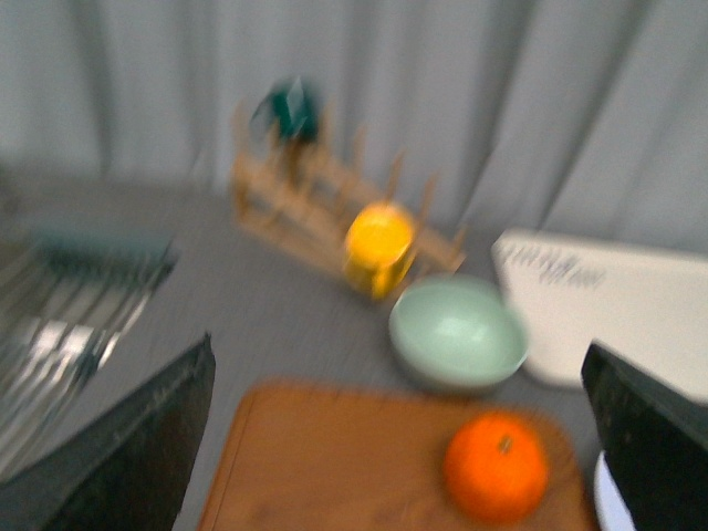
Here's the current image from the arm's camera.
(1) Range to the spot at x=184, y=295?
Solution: About 0.501 meters.
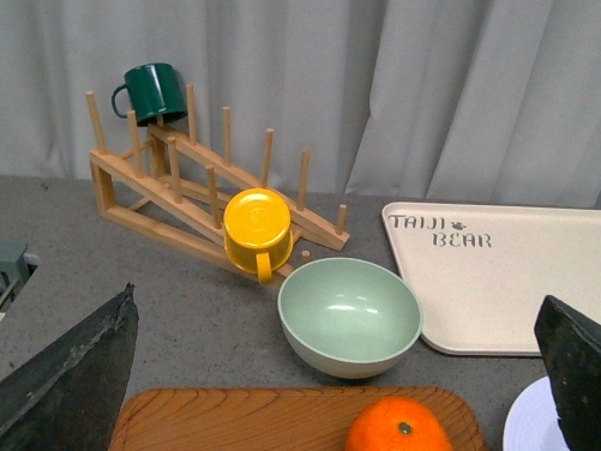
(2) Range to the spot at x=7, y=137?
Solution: About 0.680 meters.
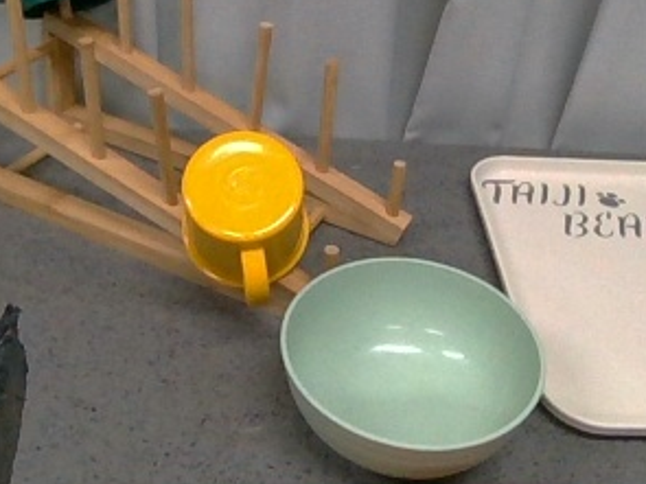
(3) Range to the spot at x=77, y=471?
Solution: About 0.447 meters.
